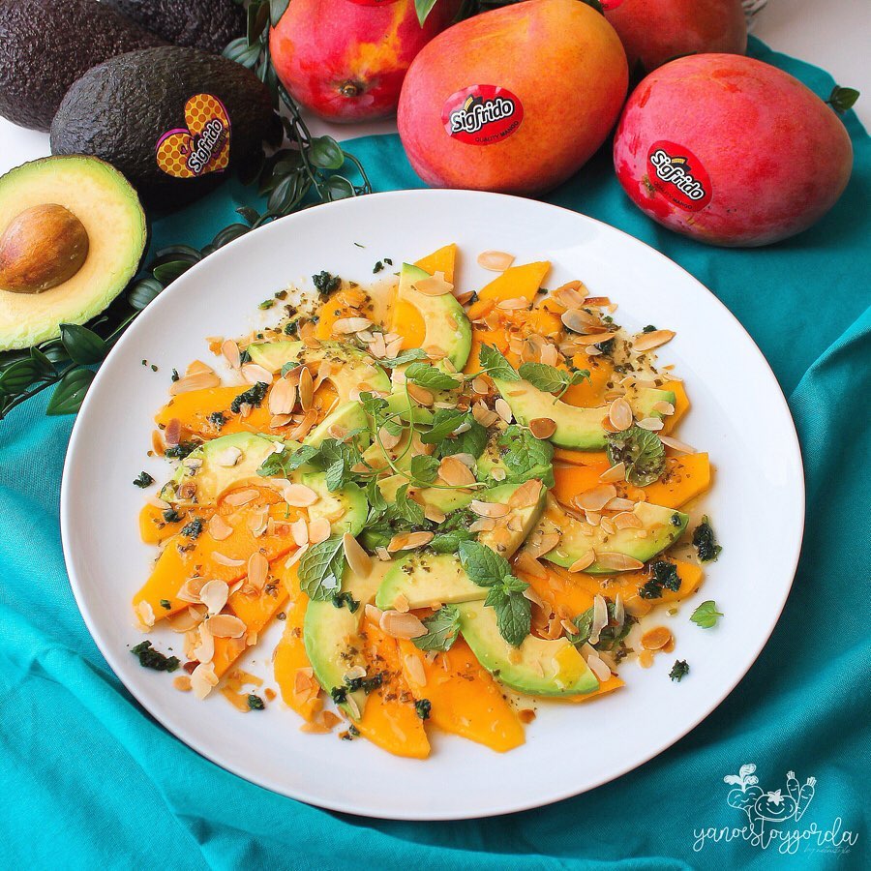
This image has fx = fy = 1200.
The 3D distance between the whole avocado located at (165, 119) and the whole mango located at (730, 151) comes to 10 inches.
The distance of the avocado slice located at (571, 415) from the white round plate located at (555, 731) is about 5 inches.
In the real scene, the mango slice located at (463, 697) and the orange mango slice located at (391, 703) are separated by 1 inch, point to point.
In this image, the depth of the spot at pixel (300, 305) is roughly 22 inches.
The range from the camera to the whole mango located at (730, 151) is 21 inches.
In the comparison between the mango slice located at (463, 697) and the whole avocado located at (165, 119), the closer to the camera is the mango slice.
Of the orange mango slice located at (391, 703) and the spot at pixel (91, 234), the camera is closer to the orange mango slice located at (391, 703).
